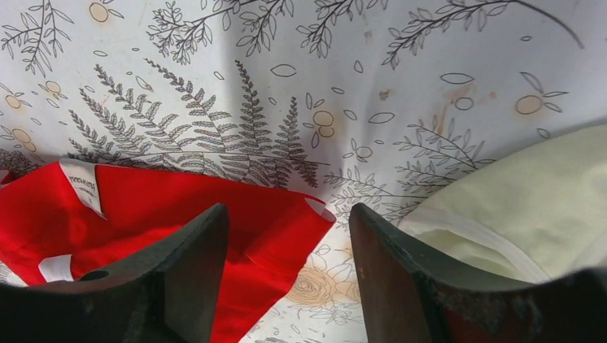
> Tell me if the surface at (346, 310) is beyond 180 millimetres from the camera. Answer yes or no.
Yes
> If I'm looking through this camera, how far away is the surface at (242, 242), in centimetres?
Around 16.7 centimetres
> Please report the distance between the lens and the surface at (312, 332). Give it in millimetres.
Around 265 millimetres
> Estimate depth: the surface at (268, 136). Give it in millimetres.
Around 166 millimetres
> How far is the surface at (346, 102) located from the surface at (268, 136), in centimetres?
Around 4.1 centimetres
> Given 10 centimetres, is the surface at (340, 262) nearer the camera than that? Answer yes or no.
No
